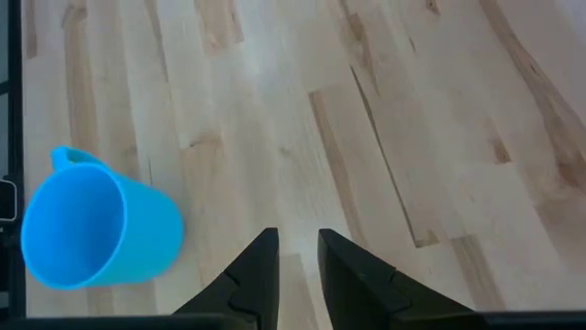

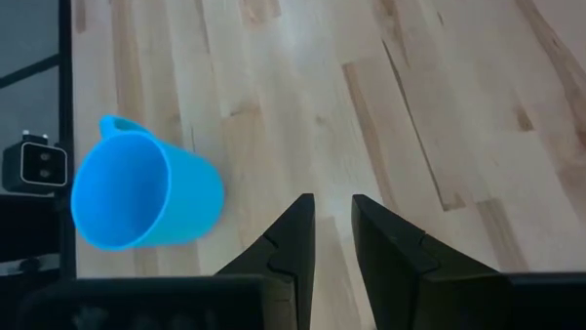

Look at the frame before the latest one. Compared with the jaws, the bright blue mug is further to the left in the image.
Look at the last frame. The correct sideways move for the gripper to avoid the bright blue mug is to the right.
